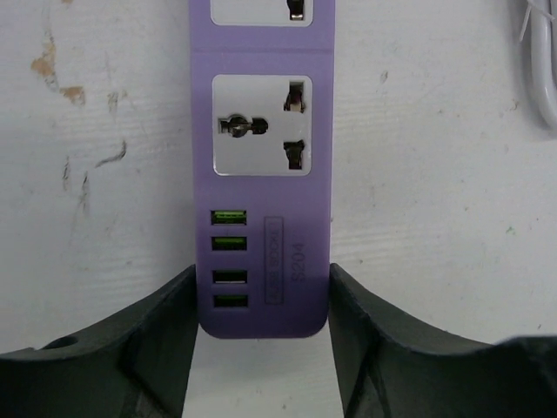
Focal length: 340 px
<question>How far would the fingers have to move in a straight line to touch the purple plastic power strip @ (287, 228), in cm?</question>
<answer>About 3 cm from the purple plastic power strip @ (287, 228).</answer>
